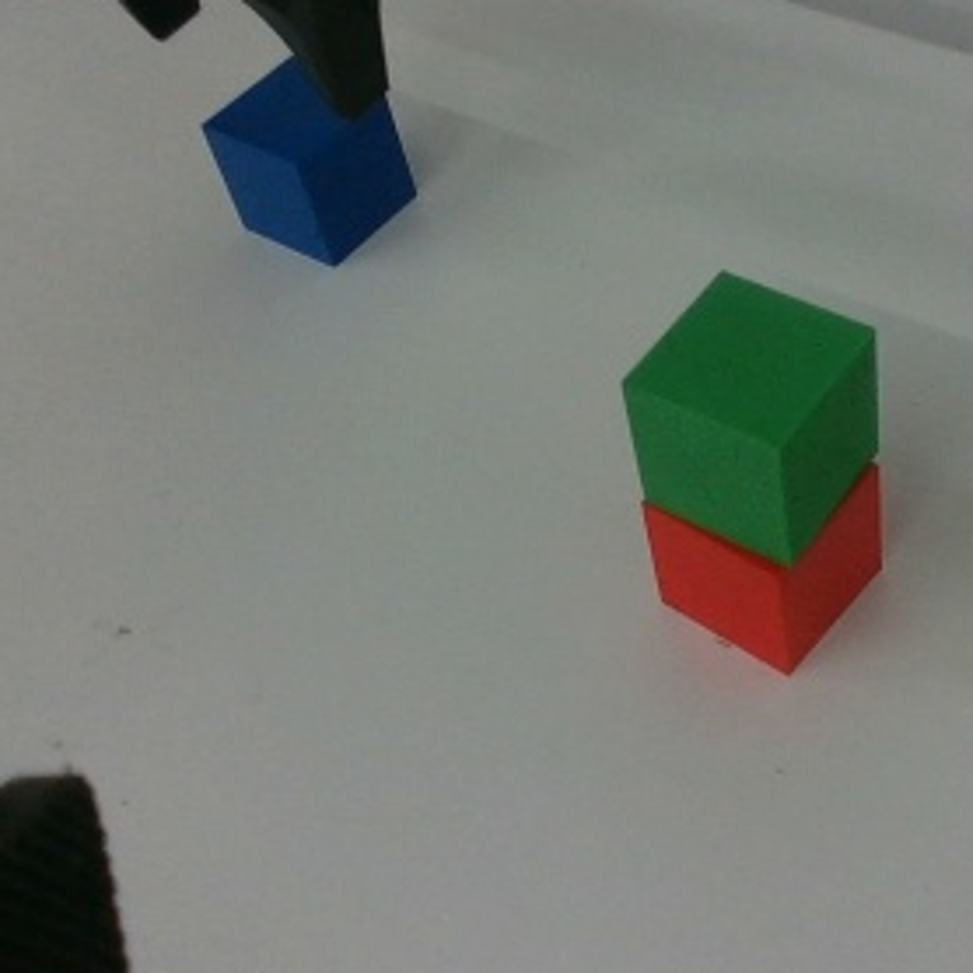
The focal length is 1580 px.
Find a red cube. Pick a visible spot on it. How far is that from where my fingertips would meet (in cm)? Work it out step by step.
Where the fingertips would meet: pixel (757, 914), depth ~ 11.9 cm
Red cube: pixel (757, 579), depth ~ 44.4 cm
Ahead = object depth - fingertip depth = 44.4 - 11.9 = 32.5 cm
Right of the fingertips ~ 2.0 cm
Down from the fingertips ~ -0.6 cm
Total distance = sqrt(ahead**2 + right**2 + down**2) = sqrt(32.5**2 + 2.0**2 + (-0.6)**2) = 32.6 cm
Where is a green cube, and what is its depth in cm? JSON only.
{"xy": [754, 407], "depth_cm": 40.3}
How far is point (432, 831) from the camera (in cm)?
45.1
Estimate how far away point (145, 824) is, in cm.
46.3
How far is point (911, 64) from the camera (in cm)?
65.7
